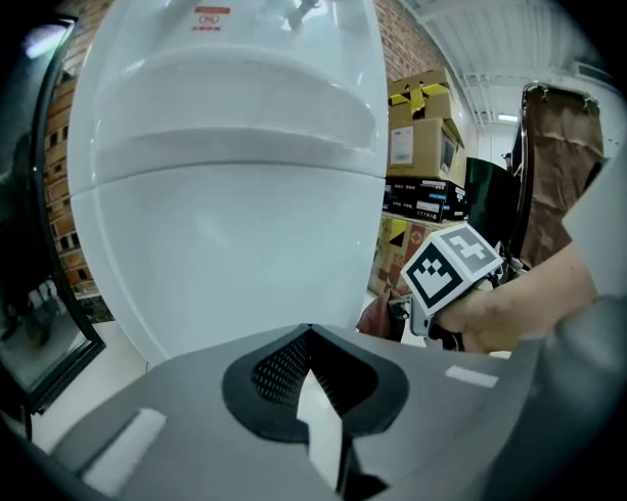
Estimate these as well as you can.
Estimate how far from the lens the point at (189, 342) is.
106 millimeters

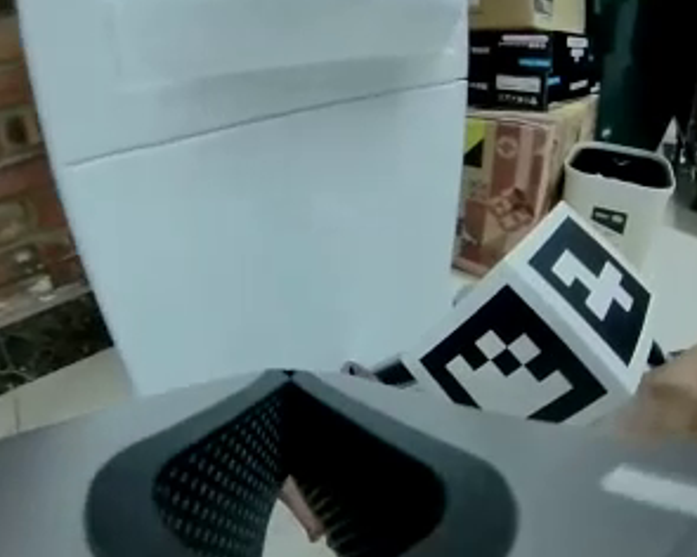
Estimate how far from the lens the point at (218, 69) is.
115 millimeters

